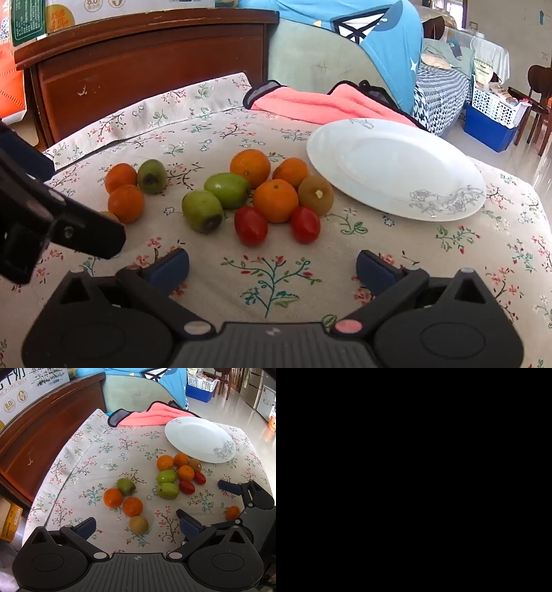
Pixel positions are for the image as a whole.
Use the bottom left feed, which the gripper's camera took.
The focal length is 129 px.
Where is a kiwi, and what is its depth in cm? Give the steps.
Position in the image: (138, 525)
Edges: (131, 517), (146, 532)
Apparent size = √((146 - 131)² + (532 - 517)²) = 21 px
Actual size ≈ 3.0 cm
Distance from the camera = focal length · actual size / apparent size = 129 · 3.0 / 21 = 18.4 cm
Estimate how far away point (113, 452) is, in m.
0.292
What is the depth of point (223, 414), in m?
1.119
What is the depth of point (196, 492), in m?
0.220
